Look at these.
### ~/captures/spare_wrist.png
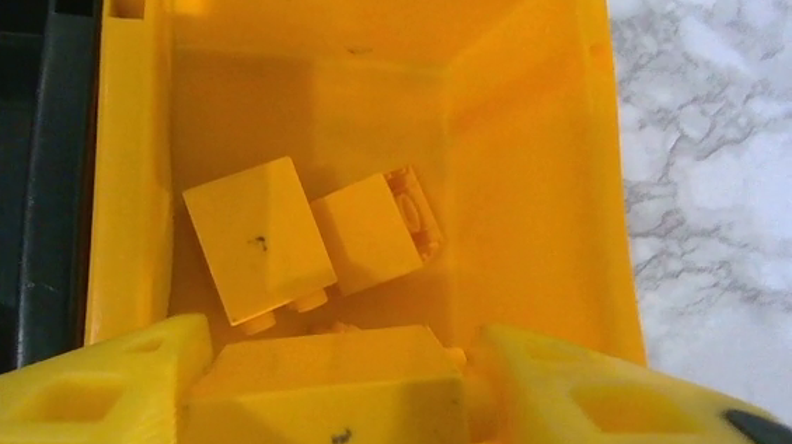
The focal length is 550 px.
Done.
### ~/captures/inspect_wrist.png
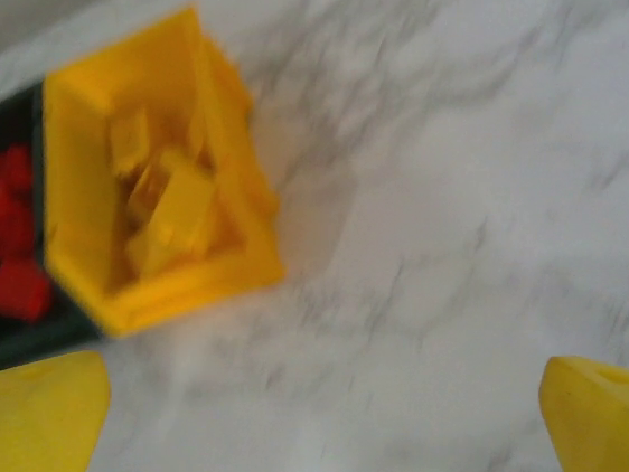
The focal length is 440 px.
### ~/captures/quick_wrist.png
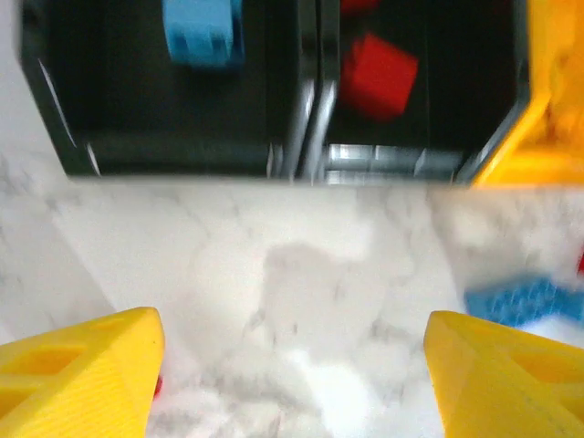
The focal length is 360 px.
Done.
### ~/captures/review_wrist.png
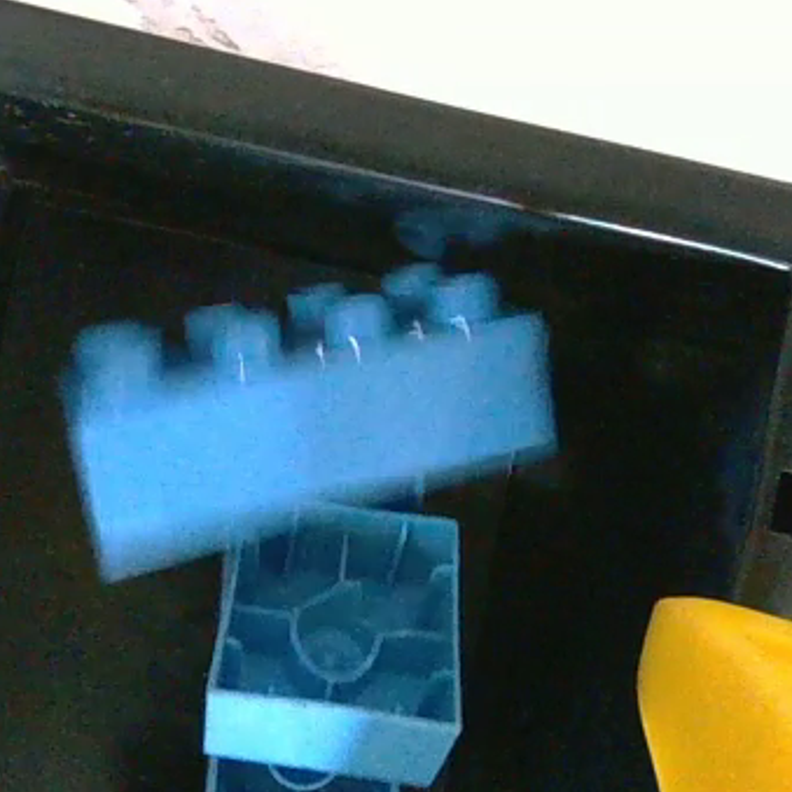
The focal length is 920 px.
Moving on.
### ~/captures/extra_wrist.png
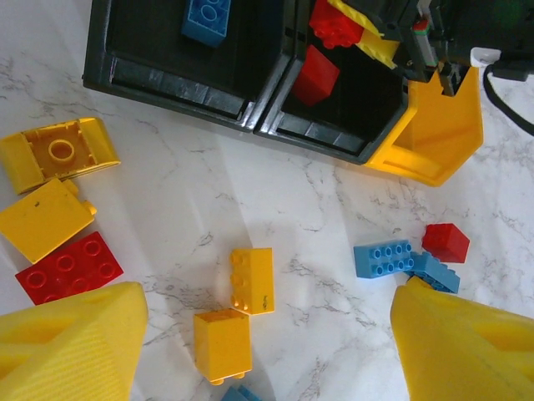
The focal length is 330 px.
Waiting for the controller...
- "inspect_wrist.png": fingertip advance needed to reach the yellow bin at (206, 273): 6.0 inches
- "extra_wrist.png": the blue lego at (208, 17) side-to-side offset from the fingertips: Left by 2.0 inches
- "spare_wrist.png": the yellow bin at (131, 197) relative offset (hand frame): Left by 1.6 inches; up by 0.8 inches; forward by 0.7 inches
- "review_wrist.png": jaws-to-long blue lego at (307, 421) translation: Left by 0.0 inches; up by 0.2 inches; forward by 1.3 inches
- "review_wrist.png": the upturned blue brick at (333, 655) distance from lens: 5.5 inches
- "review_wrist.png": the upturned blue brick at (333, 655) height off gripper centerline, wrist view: Down by 1.4 inches
